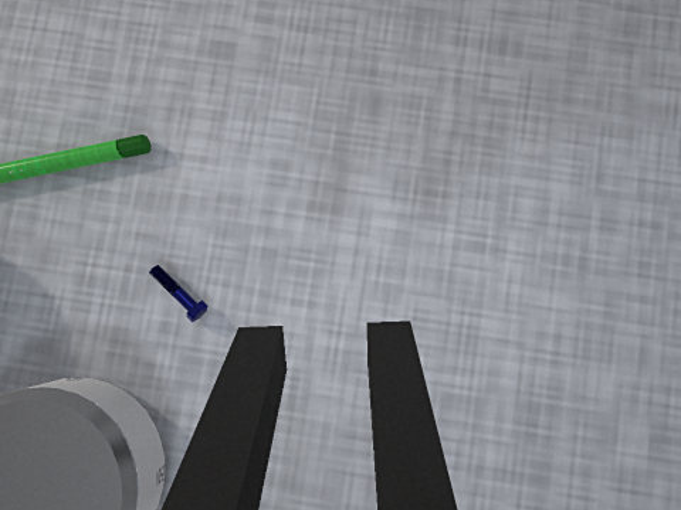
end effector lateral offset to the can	Left by 10.2 centimeters.
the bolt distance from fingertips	10.3 centimeters.
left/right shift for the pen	Left by 12.5 centimeters.
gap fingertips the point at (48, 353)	16.1 centimeters.
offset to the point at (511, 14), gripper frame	Right by 9.2 centimeters, up by 11.0 centimeters and forward by 13.6 centimeters.
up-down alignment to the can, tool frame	Down by 6.1 centimeters.
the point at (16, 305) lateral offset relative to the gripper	Left by 15.6 centimeters.
